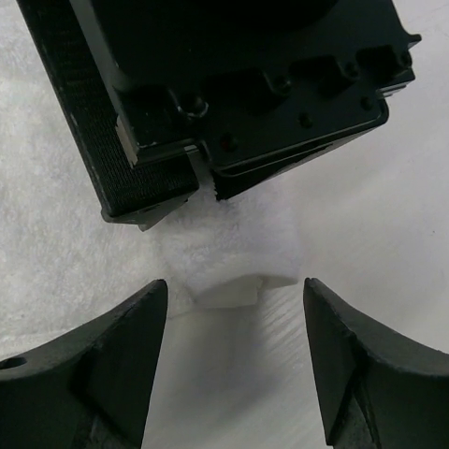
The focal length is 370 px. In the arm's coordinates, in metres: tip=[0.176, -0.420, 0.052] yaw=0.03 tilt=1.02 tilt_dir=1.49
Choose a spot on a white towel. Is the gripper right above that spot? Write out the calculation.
White towel: pixel (39, 266)
Where the gripper would land: (225, 288)
Gap right in the picture ≈ -0.088 m
Gap up in the picture ≈ 0.010 m
Picture right, in the arm's axes = (cos(yaw), sin(yaw)) = (cos(0.03), sin(0.03)) = (1.000, 0.030)
Picture up, in the arm's axes = (-sin(yaw), cos(yaw)) = (-0.030, 1.000)
Move = gap right × picture right + gap up × picture up = -0.088 × (1.000, 0.030) + 0.010 × (-0.030, 1.000) = (-0.088, 0.007) m
Target = tip + move = (0.176, -0.420) + (-0.088, 0.007) = (0.088, -0.413) m
Distance to move = √((-0.088)² + 0.007²) = 0.088 m
Lined up (within 0.02 m)? 0.088 ≥ 0.02, so no
